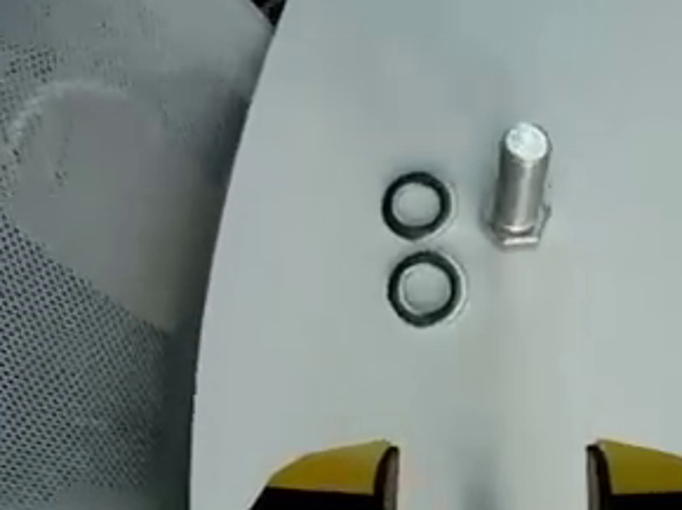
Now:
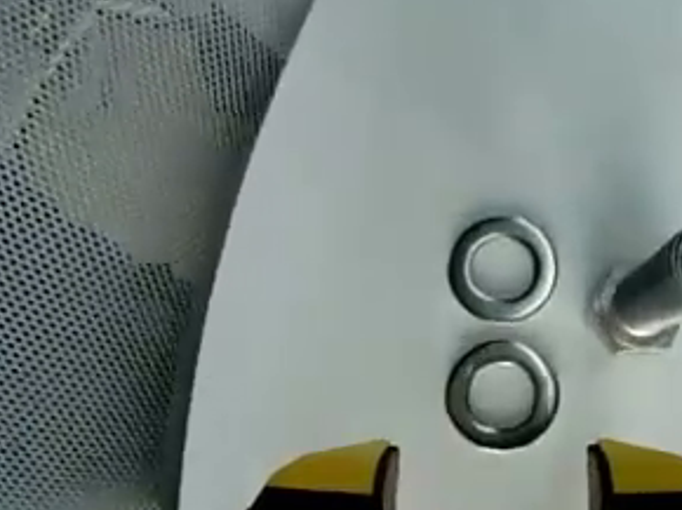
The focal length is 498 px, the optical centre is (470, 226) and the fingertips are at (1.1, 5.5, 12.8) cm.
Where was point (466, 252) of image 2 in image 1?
[393, 197]
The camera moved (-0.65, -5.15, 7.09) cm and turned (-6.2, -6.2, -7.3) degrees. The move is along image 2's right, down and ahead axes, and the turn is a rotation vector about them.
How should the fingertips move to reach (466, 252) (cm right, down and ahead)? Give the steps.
In image 1: (393, 197)
Lens distortion: small
Corrected for the turn = (393, 197) rotated by (6.2, 6.2, 7.3) degrees = (454, 137)
Disparity in y = 137 − 252 = -115 px
Pixels from centre = 137 − 226 = -89 px
Depth = (focal length × move down − pixels from centre × move ahead) ÷ disparity = (498 × (-5.15) − (-89) × 7.09) ÷ (-115) = (-2564.7 − (-631.01)) ÷ (-115) = -1933.69 ÷ (-115) = 16.8 cm
Right of the camera = (x − centre x) × depth ÷ focal length = (466 − 470) × 16.8 ÷ 498 = -0.1 cm
Down from the camera = (y − centre y) × depth ÷ focal length = (252 − 226) × 16.8 ÷ 498 = 0.9 cm
Offset = (right, down, depth) − fingertips = (-0.1, 0.9, 16.8) − (1.1, 5.5, 12.8) = (-1.2, -4.6, 4.0) cm
Would closing now pinch that exact spot? no
